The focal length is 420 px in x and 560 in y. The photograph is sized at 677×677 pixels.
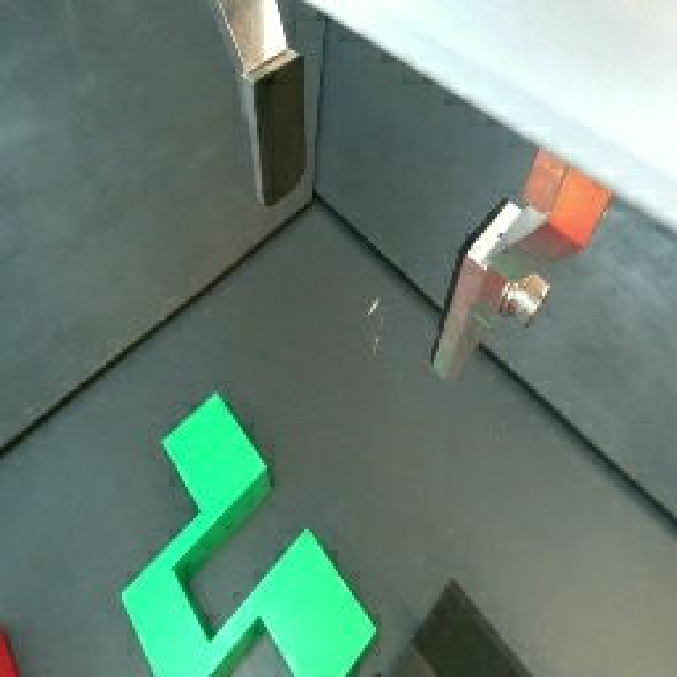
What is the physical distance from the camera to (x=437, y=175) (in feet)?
1.213

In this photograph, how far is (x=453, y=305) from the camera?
0.410 ft

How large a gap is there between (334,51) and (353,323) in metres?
0.221

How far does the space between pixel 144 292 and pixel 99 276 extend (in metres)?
0.035

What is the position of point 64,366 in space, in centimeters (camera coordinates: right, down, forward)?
(-20.8, 1.5, 32.1)

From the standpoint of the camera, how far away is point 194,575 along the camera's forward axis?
0.270 m

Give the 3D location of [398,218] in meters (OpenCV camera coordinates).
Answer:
(0.064, -0.087, 0.390)

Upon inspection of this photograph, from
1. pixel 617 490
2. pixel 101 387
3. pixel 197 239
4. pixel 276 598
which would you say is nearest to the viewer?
pixel 276 598

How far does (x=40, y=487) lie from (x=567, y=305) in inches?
15.97

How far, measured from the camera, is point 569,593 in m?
0.267

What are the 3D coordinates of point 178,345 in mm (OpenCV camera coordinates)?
(-131, 2, 356)

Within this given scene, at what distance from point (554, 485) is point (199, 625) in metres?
0.250

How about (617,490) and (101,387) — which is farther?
(101,387)

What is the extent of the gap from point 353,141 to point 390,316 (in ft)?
0.470

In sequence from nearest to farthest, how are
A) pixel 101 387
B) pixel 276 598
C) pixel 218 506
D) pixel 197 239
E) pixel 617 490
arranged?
pixel 276 598
pixel 218 506
pixel 617 490
pixel 101 387
pixel 197 239

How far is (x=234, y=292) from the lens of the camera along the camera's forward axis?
38.3 centimetres

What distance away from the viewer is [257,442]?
0.314 meters

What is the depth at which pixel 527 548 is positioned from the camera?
0.917ft

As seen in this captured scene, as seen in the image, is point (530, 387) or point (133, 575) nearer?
point (133, 575)

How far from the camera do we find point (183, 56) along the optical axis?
0.354m

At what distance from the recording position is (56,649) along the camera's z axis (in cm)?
25.0

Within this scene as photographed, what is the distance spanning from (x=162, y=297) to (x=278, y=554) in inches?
7.58

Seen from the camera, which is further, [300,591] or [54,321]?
[54,321]
